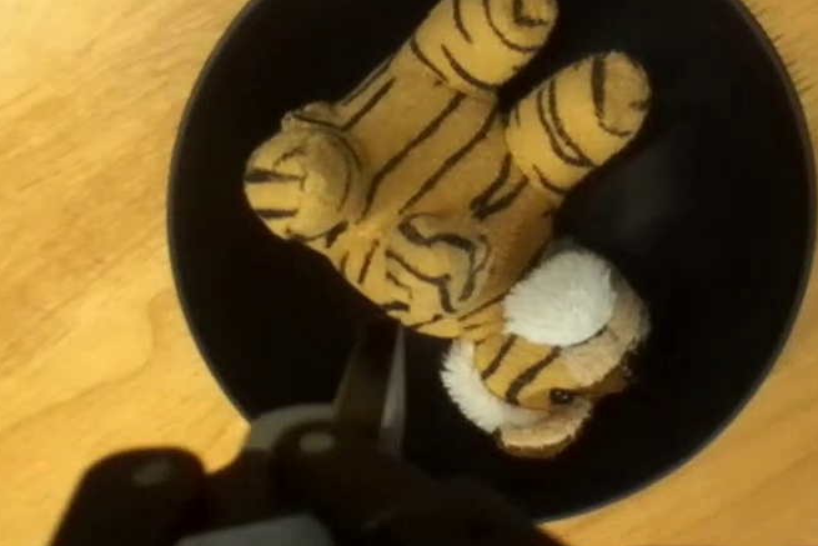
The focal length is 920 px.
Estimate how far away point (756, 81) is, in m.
0.238
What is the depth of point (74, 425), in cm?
33.5
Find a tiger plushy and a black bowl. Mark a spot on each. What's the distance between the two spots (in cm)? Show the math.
Tiger plushy: at (412, 181), depth: about 25.9 cm
Black bowl: at (696, 209), depth: about 28.5 cm
Offset across the image: about 8.7 cm
Depth offset = 28.5 - 25.9 = 2.6 cm
Distance = sqrt(offset across the image^2 + depth offset^2) = sqrt(8.7^2 + 2.6^2) = 9.1 cm
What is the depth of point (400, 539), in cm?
9.0
